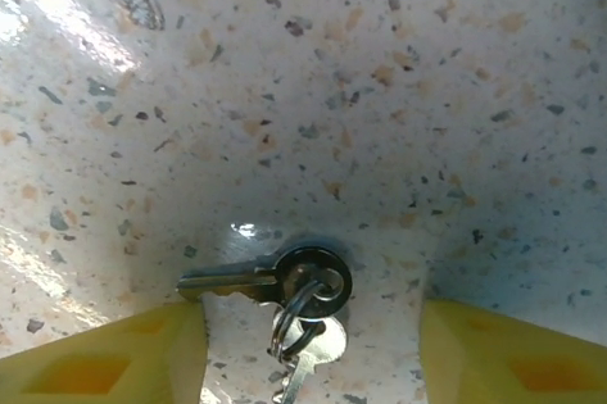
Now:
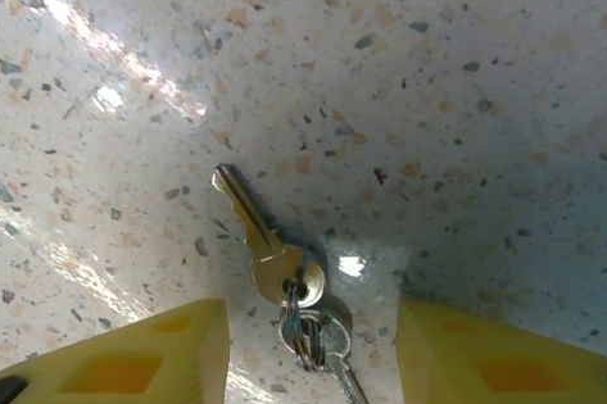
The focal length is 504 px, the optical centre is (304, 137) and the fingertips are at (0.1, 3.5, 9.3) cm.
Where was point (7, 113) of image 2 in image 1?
[83, 137]
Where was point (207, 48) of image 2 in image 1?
[341, 99]
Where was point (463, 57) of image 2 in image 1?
[585, 141]
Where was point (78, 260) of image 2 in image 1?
[133, 294]
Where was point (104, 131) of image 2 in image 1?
[200, 168]
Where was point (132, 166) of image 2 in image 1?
[224, 206]
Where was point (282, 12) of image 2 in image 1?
[431, 76]
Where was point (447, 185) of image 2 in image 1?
[533, 248]
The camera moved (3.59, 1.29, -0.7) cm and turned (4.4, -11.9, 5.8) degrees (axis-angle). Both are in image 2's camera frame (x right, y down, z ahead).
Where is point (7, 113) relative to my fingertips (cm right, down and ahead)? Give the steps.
In image 1: (83, 137)
Lens distortion: small
Corrected for the turn = (83, 137) rotated by (-4.4, 11.9, -5.8) degrees = (201, 191)
Parallax in x = 201 - 7 = 194 px
Pixels from centre = 201 - 304 = -103 px
Depth = (focal length * move right - pixels from centre * move ahead) / parallax = (504 * 3.59 - (-103) * (-0.7)) / 194 = (1809.36 - 72.1) / 194 = 1737.26 / 194 = 9.0 cm
Right of the camera = (x - centre x) * depth / focal length = (7 - 304) * 9.0 / 504 = -5.3 cm
Down from the camera = (y - centre y) * depth / focal length = (113 - 137) * 9.0 / 504 = -0.4 cm
From the fingertips = (right, down, depth) - fingertips = (-5.3, -0.4, 9.0) - (0.1, 3.5, 9.3) = (-5.4, -3.9, -0.3) cm
If I closed now, would that point be between the fingertips? no
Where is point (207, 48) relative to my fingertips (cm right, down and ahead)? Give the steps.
In image 1: (341, 99)
Lens distortion: small
Corrected for the turn = (341, 99) rotated by (-4.4, 11.9, -5.8) degrees = (447, 128)
Parallax in x = 447 - 207 = 240 px
Pixels from centre = 447 - 304 = 143 px
Depth = (focal length * move right - pixels from centre * move ahead) / parallax = (504 * 3.59 - 143 * (-0.7)) / 240 = (1809.36 - (-100.1)) / 240 = 1909.46 / 240 = 8.0 cm
Right of the camera = (x - centre x) * depth / focal length = (207 - 304) * 8.0 / 504 = -1.5 cm
Down from the camera = (y - centre y) * depth / focal length = (48 - 137) * 8.0 / 504 = -1.4 cm
From the fingertips = (right, down, depth) - fingertips = (-1.5, -1.4, 8.0) - (0.1, 3.5, 9.3) = (-1.6, -4.9, -1.3) cm
If I closed now, would that point be between the fingertips? no
